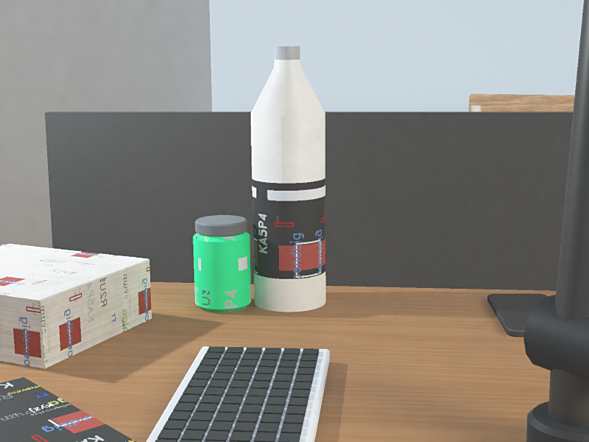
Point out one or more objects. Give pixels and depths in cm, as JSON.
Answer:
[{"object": "box", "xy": [66, 301], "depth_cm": 98.8}, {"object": "bottle", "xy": [288, 189], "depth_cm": 112.8}]

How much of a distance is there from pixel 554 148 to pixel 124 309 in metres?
0.777

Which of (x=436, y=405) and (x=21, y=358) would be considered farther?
(x=21, y=358)

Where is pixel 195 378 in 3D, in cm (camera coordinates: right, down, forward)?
(-9.1, 14.4, 88.8)

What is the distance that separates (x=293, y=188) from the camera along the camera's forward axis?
1128 millimetres

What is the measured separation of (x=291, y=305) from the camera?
1.154 metres

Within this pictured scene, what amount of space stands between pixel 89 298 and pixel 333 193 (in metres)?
0.642

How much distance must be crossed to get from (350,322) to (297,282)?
83 mm

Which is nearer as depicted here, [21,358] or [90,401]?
[90,401]

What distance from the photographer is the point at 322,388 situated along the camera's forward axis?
881 millimetres

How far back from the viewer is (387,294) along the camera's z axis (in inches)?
48.38

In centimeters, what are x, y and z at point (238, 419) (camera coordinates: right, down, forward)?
(-4.6, 16.2, 79.2)

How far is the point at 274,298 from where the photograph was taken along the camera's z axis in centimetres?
115.7

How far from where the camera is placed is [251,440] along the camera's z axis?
29.89 inches

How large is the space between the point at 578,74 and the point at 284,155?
1.538 ft

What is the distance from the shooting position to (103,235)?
1.648m

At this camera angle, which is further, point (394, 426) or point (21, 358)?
point (21, 358)

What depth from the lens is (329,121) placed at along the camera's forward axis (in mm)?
1564
